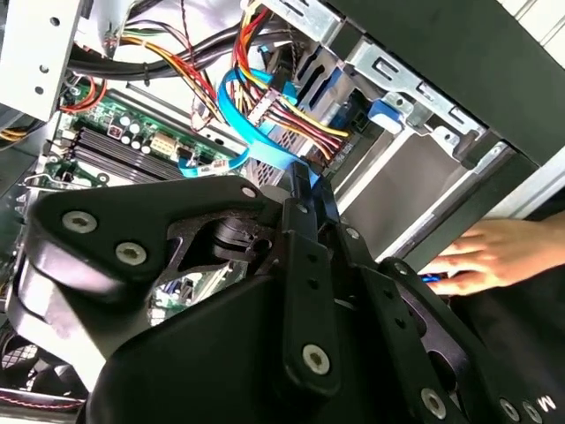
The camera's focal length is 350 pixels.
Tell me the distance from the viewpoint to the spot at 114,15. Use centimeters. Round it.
Roughly 22 centimeters from the viewpoint.
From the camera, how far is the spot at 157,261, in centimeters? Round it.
Around 7 centimeters.
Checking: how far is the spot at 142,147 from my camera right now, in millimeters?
The camera is 313 millimeters from the spot at 142,147.
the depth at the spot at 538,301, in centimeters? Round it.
That's 50 centimeters.
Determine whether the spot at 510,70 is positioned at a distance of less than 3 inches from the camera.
no
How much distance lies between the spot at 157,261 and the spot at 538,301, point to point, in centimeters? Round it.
Roughly 60 centimeters.
